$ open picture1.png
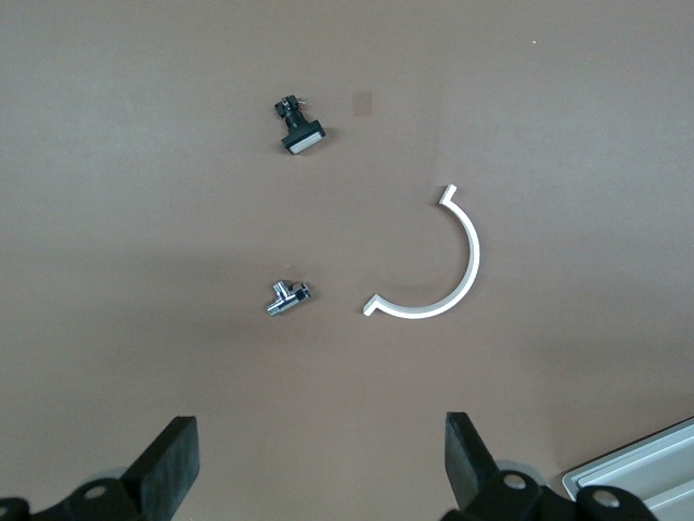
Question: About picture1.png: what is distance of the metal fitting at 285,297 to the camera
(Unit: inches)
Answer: 21.2 inches

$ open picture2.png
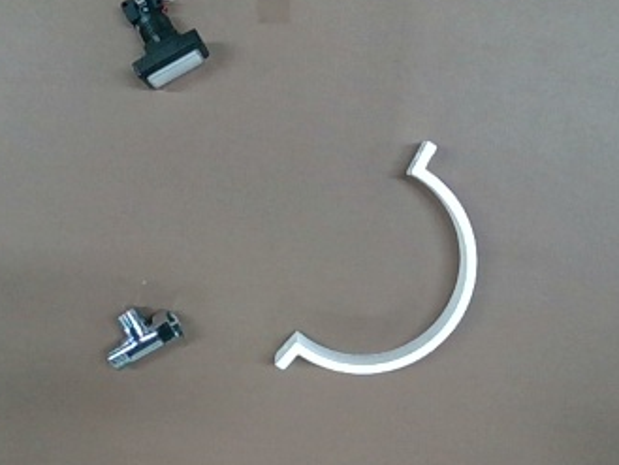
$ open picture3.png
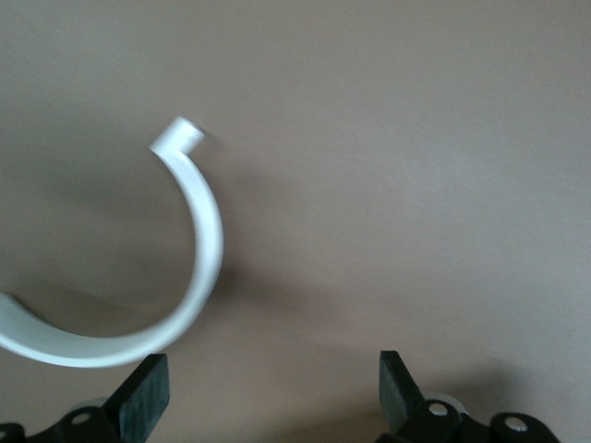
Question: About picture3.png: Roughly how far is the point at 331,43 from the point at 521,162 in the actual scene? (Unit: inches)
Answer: 5.9 inches

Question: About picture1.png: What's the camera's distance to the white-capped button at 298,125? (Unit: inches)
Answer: 19.8 inches

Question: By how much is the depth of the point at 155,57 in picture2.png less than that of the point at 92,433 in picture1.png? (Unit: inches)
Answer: 4.1 inches

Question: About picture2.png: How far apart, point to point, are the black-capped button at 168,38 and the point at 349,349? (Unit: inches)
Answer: 10.2 inches

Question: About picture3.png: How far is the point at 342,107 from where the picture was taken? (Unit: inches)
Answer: 8.9 inches

